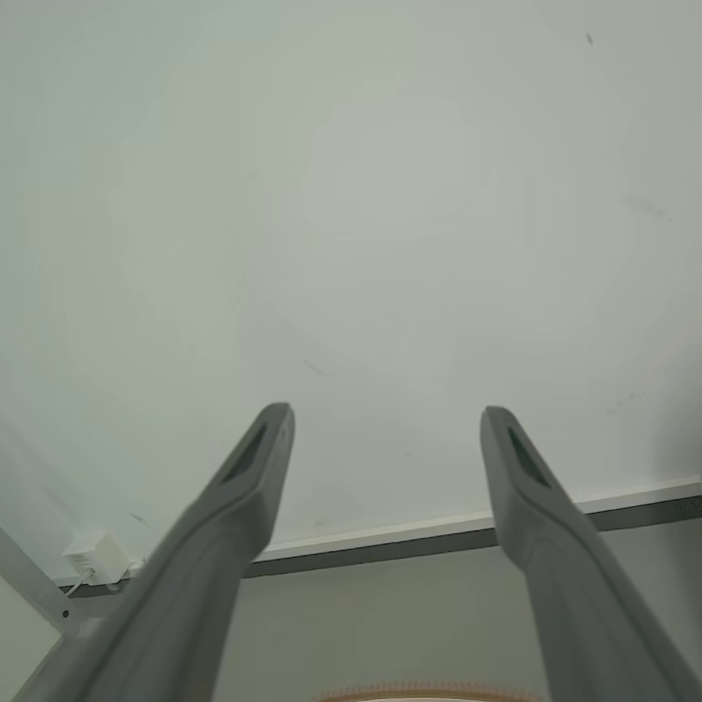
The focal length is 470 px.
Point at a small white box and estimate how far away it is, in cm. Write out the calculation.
Pixel: (94, 552)
Opposite edges: (80, 536), (117, 582)
Apparent span = √((117 - 80)² + (582 - 536)²) = 59 px
Real span ≈ 11.4 cm
Depth = focal length × real span / apparent span = 470 × 11.4 / 59 = 90.8 cm
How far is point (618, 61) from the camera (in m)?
0.417
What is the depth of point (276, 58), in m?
0.467
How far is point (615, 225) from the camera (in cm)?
48.7
